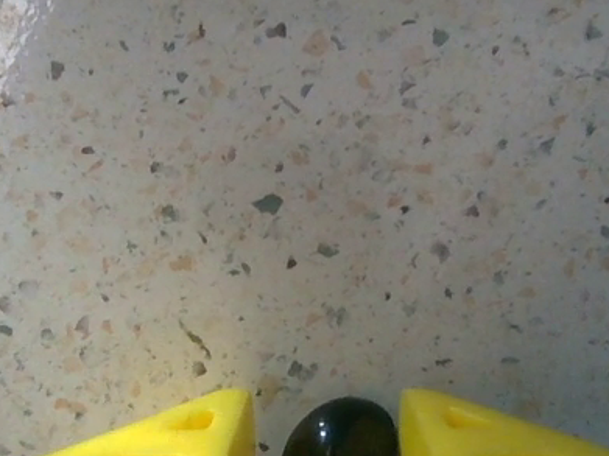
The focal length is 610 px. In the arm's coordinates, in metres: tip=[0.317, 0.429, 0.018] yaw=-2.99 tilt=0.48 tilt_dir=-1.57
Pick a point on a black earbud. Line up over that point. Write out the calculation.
Black earbud: at (340, 448)
Going straight down, the gripper lands at: (325, 419)
Gap right in the picture ≈ 0.002 m
Gap up in the picture ≈ -0.003 m
Picture right, in the arm's axes = (cos(yaw), sin(yaw)) = (cos(-2.99), sin(-2.99)) = (-0.989, -0.151)
Picture up, in the arm's axes = (-sin(yaw), cos(yaw)) = (0.151, -0.989)
Move = gap right × picture right + gap up × picture up = 0.002 × (-0.989, -0.151) + (-0.003) × (0.151, -0.989) = (-0.002, 0.003) m
Target = tip + move = (0.317, 0.429) + (-0.002, 0.003) = (0.315, 0.432) m
Length of the move = √((-0.002)² + 0.003²) = 0.004 m
Lined up already (within 0.02 m)? 0.004 < 0.02, so yes
